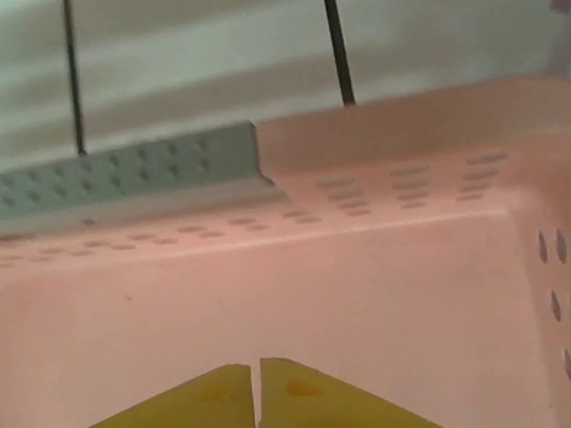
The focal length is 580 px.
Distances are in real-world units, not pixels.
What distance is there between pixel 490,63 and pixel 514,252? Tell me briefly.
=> About 5.9cm apart.
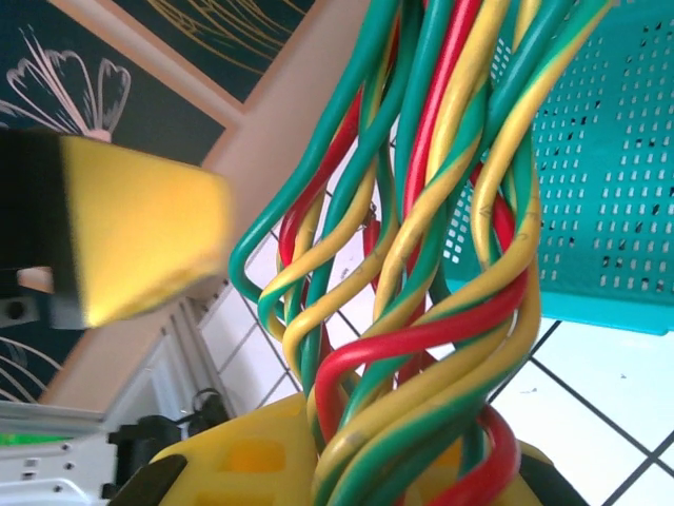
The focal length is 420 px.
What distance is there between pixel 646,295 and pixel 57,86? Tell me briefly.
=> About 63.5cm apart.
